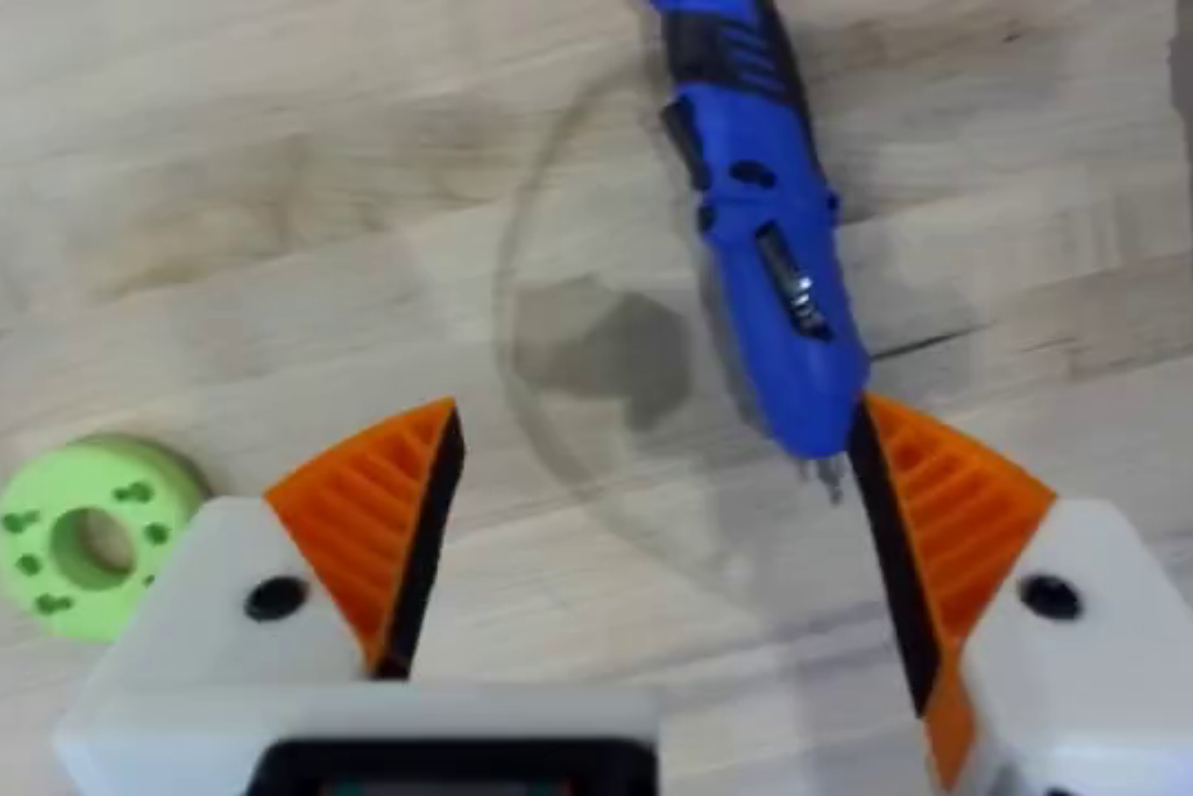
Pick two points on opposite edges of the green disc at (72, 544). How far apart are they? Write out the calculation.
Physical size ≈ 8.8 cm
Edges: (31, 612), (137, 441)
Size in pixels = √((137 - 31)² + (612 - 441)²) = 201 px
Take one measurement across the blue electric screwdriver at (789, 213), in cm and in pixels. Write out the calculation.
Physical size ≈ 5.2 cm
Edges: (705, 239), (836, 200)
Size in pixels = √((836 - 705)² + (239 - 200)²) = 137 px
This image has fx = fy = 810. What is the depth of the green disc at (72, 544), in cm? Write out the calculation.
Distance = focal length · physical size / size in pixels = 810 · 8.8 / 201 = 35.5 cm
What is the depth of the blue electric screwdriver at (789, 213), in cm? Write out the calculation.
Distance = focal length · physical size / size in pixels = 810 · 5.2 / 137 = 30.7 cm
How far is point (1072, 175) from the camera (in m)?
0.34
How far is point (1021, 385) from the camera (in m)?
0.35
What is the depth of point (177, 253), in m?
0.34
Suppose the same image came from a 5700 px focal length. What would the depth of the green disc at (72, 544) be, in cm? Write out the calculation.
Distance = focal length · physical size / size in pixels = 5700 · 8.8 / 201 = 249.6 cm
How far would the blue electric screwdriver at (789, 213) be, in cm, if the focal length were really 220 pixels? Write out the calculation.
Distance = focal length · physical size / size in pixels = 220 · 5.2 / 137 = 8.4 cm
